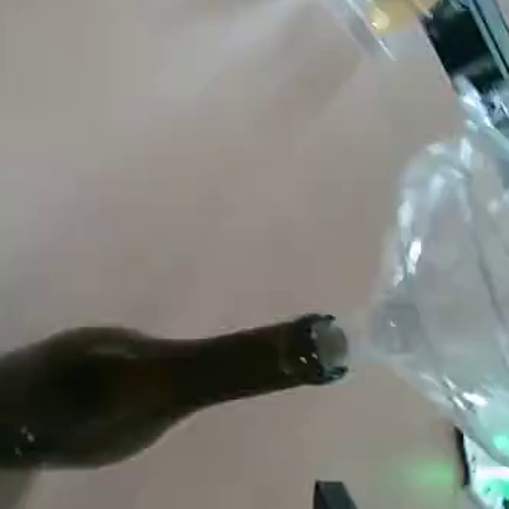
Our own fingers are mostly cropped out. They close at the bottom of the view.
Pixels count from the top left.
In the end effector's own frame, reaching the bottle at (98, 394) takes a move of 3.6 centimeters to the left, 2.2 centimeters down and 16.1 centimeters forward.
